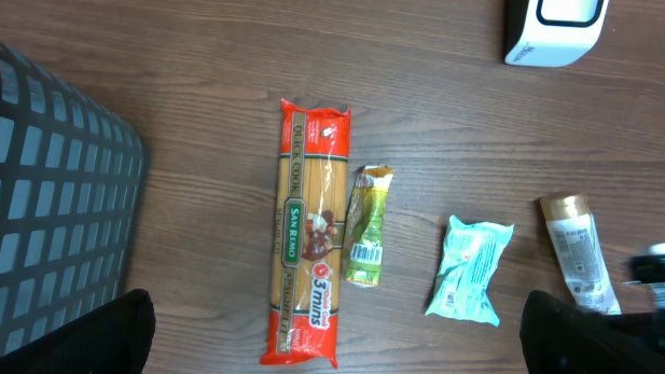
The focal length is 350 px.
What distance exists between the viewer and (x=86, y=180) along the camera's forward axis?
0.310 m

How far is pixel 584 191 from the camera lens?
0.449 meters

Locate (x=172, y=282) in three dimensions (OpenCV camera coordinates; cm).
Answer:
(-19.9, 12.0, 43.5)

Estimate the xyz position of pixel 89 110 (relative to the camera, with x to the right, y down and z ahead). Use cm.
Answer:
(-21.5, -6.8, 30.8)

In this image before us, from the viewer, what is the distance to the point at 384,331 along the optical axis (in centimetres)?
43.7

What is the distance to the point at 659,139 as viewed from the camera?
17.88 inches

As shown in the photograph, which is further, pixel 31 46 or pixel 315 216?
pixel 31 46

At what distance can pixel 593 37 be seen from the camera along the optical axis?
394 mm

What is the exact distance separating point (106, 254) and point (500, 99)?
0.505 m

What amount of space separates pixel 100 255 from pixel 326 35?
367 mm

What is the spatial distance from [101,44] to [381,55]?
0.360 m

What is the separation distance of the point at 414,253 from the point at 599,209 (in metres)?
0.250

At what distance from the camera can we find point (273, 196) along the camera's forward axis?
17.38 inches

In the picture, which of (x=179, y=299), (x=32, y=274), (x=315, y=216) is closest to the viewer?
(x=32, y=274)

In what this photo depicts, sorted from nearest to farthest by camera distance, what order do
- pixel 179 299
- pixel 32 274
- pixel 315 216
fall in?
pixel 32 274, pixel 315 216, pixel 179 299

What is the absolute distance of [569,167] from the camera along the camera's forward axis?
45.0cm

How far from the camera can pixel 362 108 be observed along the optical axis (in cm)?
44.9

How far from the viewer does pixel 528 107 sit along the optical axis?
45.3 cm

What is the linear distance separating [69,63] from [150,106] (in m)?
0.119

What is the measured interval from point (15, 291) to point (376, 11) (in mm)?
465

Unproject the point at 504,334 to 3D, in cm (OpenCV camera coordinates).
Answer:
(21.9, 18.7, 44.0)

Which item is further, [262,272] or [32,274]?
[262,272]
